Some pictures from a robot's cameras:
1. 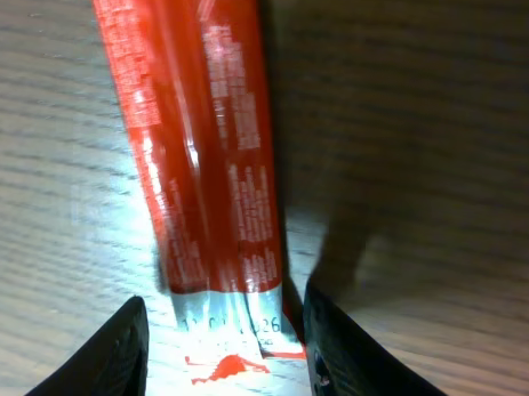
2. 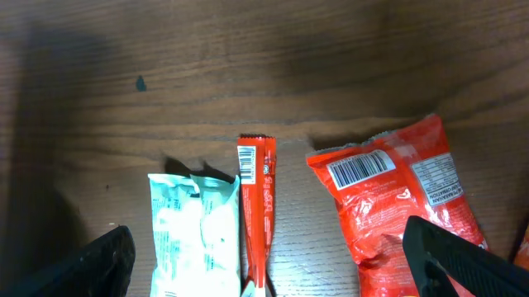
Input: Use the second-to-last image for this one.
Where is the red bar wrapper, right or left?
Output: left
